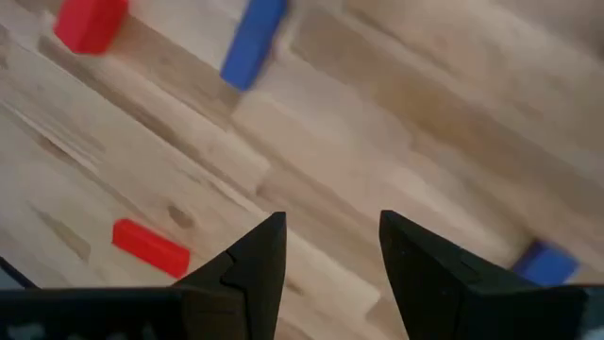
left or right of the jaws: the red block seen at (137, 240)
Left
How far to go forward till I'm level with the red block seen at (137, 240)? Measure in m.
Around 0.180 metres
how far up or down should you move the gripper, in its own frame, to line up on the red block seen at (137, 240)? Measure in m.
Down: 0.127 metres
